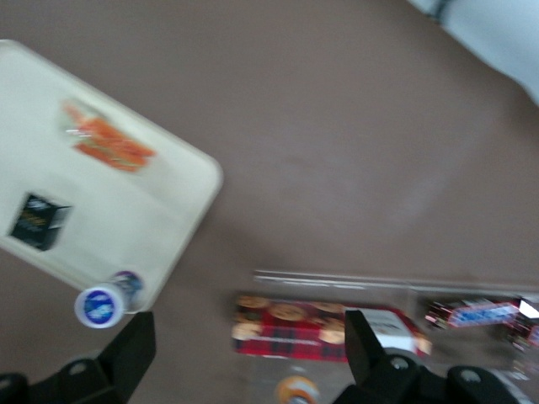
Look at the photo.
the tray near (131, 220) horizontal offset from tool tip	Left by 20.3 cm
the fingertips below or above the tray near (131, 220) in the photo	Below
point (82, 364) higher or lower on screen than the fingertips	Lower
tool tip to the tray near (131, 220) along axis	32.8 cm
